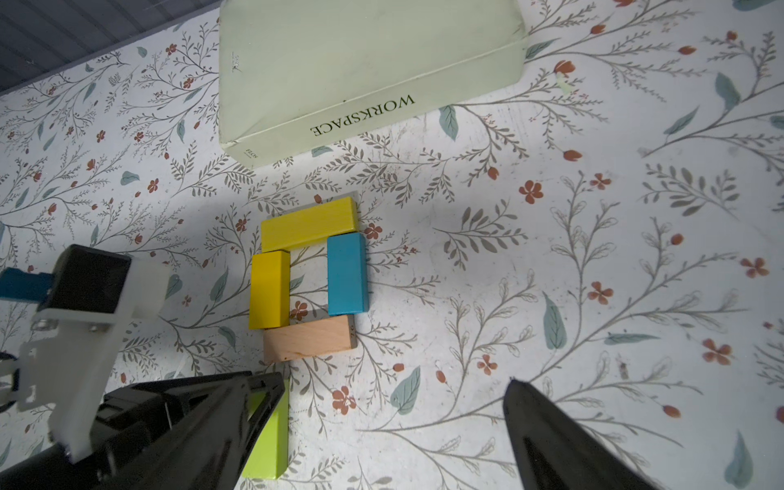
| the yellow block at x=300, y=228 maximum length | 9 cm |
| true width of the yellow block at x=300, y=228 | 3 cm |
